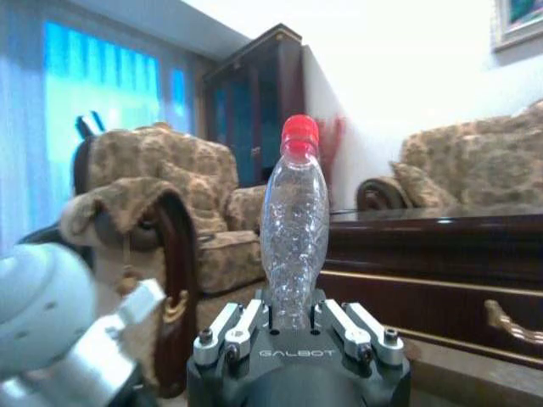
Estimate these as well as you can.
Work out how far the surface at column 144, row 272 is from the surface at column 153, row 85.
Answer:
9.8 ft.
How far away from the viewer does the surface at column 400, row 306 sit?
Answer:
2.1 ft.
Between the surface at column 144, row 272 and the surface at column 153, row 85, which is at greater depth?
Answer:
The surface at column 153, row 85.
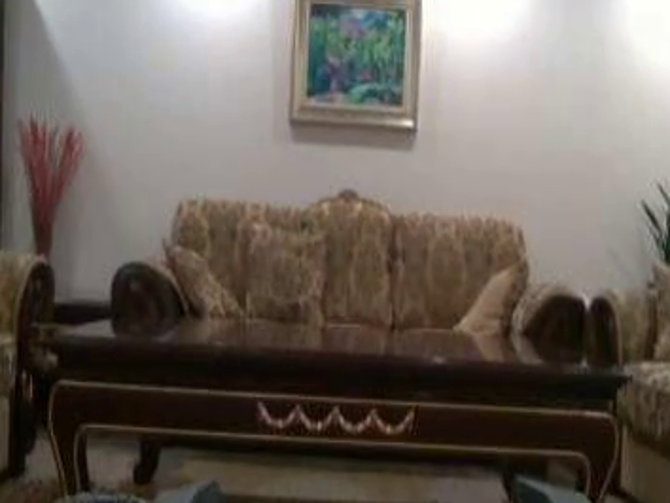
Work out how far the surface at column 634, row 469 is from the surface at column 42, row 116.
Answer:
11.6 ft.
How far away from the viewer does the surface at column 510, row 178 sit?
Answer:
12.4 ft.
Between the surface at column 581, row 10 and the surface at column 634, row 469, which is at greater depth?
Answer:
The surface at column 581, row 10.
